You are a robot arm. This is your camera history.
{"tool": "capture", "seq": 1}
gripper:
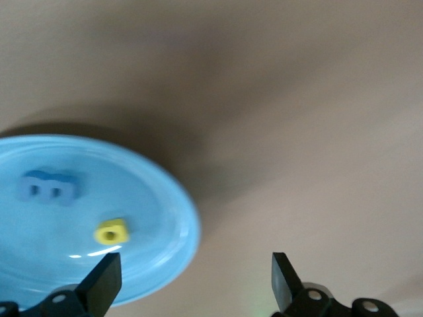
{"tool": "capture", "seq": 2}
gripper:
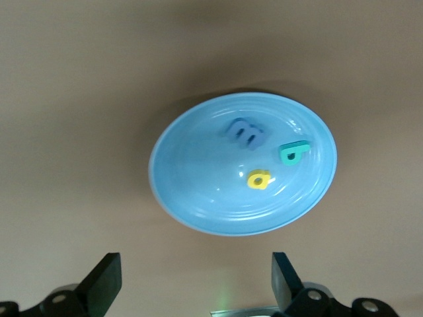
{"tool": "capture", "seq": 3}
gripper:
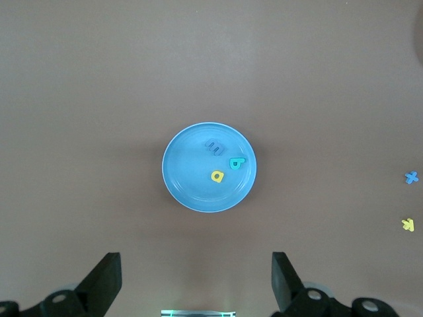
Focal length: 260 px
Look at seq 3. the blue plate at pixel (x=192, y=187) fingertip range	40.0 cm.
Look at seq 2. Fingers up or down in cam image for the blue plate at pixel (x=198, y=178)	Up.
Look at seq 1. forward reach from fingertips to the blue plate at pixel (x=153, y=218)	6.0 cm.
